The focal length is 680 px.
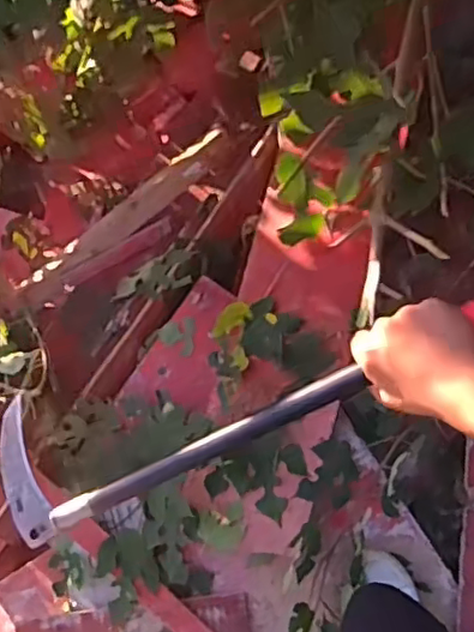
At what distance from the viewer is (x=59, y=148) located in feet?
6.04

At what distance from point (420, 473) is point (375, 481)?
0.341 feet

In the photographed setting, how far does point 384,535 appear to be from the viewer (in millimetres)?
1303

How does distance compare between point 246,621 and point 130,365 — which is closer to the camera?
point 246,621

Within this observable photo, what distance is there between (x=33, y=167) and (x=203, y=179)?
47.9cm

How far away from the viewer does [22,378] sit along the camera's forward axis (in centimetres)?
137.8

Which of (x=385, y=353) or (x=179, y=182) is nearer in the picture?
(x=385, y=353)

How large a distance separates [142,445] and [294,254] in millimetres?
503

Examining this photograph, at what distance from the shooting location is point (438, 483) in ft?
4.42

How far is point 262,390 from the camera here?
1.38 m

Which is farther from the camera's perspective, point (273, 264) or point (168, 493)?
point (273, 264)

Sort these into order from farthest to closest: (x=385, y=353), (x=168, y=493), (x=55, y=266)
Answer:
(x=55, y=266), (x=168, y=493), (x=385, y=353)

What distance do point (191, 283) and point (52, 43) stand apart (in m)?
0.70

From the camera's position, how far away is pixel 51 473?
137.6 centimetres

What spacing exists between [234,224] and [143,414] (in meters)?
0.49

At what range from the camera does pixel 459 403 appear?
55.5 cm

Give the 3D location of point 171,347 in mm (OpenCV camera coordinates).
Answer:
(-144, 71, 1485)

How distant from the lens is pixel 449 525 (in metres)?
1.33

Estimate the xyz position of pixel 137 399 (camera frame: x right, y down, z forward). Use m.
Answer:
(-0.217, 0.184, 1.463)

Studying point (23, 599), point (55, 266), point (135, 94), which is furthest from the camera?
point (135, 94)

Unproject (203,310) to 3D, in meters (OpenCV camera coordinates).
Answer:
(-0.074, -0.009, 1.495)

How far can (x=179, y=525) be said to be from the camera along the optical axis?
4.242ft

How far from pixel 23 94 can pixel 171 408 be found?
0.93 metres
